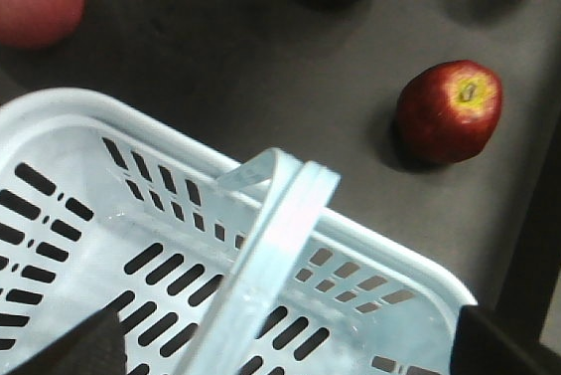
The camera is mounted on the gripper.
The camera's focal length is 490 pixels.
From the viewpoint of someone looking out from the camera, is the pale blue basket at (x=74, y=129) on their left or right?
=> left
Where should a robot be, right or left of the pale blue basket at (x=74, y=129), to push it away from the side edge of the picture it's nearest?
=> left
